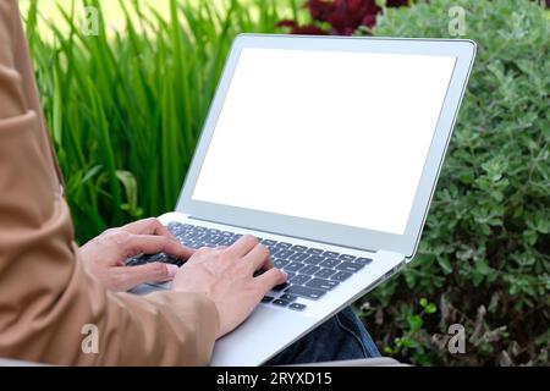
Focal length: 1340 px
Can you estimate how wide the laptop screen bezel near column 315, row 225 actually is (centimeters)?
Just about 32.4 cm.
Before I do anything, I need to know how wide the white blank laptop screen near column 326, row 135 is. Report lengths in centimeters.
I'd estimate 24.9 cm.
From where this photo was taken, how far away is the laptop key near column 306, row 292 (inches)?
Looks like 47.9 in.
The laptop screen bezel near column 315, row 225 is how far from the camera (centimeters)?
Roughly 137.6 cm from the viewpoint.
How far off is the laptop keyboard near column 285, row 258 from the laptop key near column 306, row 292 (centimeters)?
Approximately 11.0 cm.
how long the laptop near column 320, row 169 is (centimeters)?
That's around 38.5 cm.
